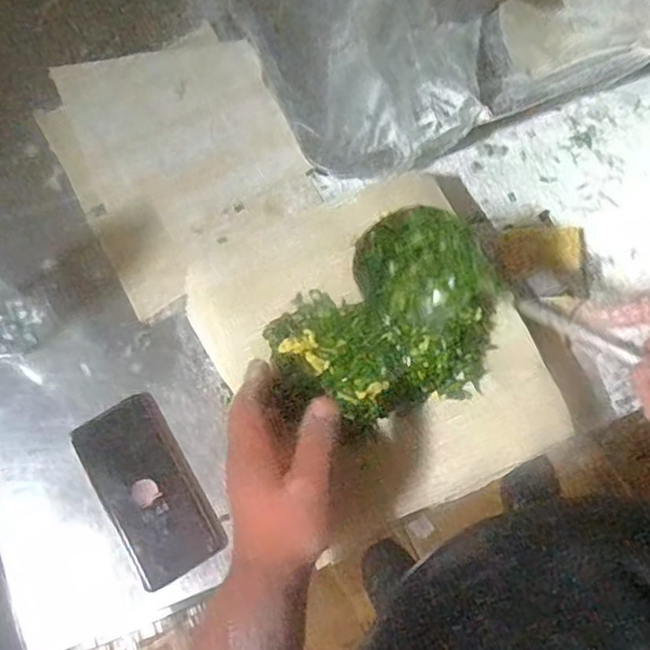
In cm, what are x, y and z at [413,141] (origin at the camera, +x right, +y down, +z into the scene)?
(8.6, -17.9, 60.5)

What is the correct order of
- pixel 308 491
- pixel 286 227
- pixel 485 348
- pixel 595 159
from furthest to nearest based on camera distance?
pixel 595 159
pixel 286 227
pixel 485 348
pixel 308 491

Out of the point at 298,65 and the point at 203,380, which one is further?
the point at 298,65

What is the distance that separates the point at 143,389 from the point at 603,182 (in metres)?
0.51

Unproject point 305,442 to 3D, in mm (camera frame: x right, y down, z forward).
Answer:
(-13, 77, 405)

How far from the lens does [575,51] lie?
678 mm

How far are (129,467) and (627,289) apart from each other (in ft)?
1.65

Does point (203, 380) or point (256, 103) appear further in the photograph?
point (256, 103)

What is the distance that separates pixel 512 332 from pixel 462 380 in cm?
6.1

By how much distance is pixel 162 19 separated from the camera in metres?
0.70

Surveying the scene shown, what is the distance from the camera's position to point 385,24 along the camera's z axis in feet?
2.23

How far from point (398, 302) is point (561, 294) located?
20.3 centimetres

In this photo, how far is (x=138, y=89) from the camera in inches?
27.16

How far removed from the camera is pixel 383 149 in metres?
0.61

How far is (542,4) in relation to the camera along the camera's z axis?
27.63 inches

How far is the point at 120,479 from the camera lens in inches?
21.93

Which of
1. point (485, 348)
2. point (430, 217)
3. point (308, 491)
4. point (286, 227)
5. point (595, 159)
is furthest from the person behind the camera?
point (595, 159)

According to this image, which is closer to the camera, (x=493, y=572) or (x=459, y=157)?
(x=493, y=572)

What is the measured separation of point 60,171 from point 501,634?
600 millimetres

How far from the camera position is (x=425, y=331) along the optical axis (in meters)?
0.51

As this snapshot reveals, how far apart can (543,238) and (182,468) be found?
407mm

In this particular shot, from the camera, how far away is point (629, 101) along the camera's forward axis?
0.66m

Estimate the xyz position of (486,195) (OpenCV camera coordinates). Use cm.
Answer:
(16.7, -13.4, 64.1)
